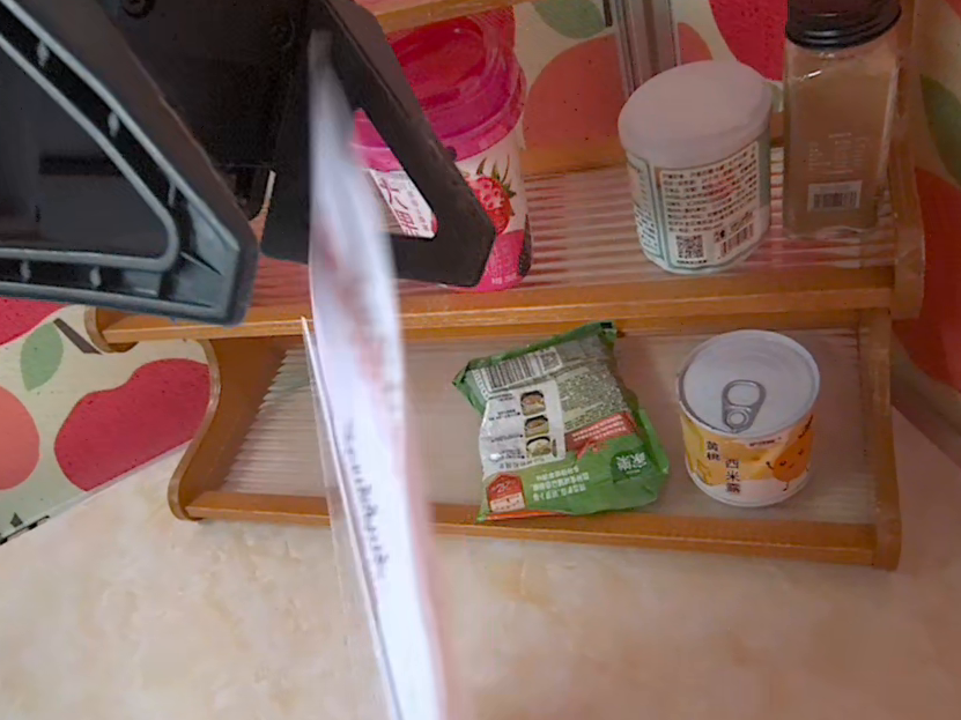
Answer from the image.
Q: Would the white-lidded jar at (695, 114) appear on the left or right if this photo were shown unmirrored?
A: right
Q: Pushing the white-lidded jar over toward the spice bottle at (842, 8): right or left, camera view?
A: right
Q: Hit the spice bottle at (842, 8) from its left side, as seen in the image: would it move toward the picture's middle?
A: no
